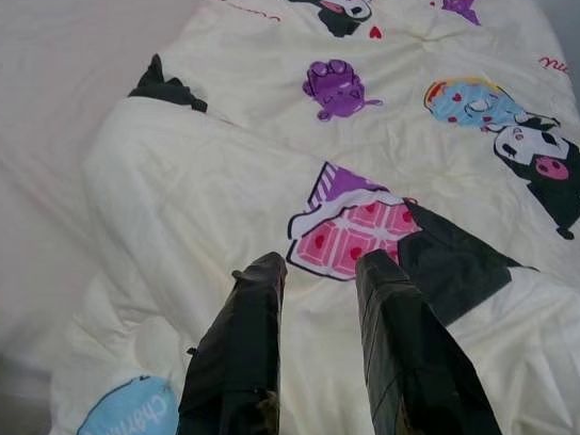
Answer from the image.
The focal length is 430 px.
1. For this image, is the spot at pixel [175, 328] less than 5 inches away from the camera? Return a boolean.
False
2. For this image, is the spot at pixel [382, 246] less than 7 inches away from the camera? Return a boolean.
False
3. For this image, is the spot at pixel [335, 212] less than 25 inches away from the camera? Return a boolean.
True
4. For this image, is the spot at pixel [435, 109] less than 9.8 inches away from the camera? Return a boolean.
False
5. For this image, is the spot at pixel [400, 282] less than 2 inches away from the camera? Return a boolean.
False
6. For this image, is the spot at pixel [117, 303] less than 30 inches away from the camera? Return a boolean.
True
